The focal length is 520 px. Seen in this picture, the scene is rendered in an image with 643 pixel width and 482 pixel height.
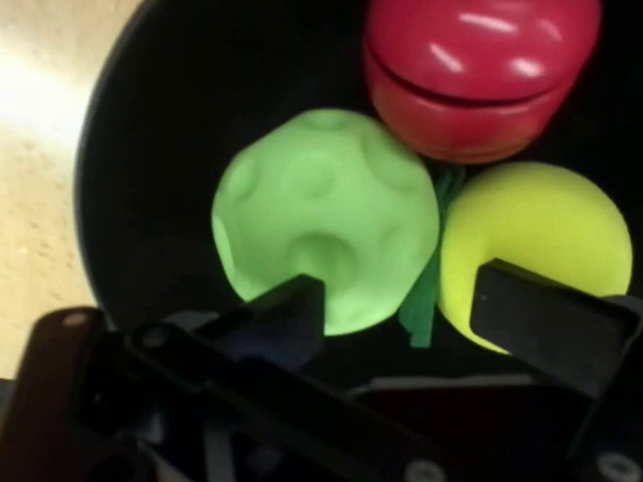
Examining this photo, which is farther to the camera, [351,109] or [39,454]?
[351,109]

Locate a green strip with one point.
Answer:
[421,309]

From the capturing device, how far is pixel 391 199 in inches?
5.66

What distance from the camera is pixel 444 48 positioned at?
118 mm

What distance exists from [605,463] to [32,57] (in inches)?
7.57

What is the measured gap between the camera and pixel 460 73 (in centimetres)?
12.0

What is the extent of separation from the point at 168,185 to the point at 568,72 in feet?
0.39

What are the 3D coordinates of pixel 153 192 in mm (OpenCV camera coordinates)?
(-54, -16, 168)

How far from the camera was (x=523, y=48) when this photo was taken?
0.12m

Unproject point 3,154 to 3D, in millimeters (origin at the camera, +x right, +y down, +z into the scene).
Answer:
(-117, -32, 191)

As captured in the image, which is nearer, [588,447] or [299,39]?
[588,447]

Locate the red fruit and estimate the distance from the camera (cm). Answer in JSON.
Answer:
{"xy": [481, 66], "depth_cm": 11.8}

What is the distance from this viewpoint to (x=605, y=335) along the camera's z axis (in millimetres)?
117

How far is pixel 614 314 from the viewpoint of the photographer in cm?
11.5

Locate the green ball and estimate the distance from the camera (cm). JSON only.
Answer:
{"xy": [325, 194], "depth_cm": 14.2}

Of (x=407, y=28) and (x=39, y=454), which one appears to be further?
(x=407, y=28)

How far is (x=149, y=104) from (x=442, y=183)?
0.09m

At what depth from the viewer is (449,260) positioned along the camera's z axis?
156mm

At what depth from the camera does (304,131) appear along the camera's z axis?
0.15m

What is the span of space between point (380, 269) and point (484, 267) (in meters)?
0.03
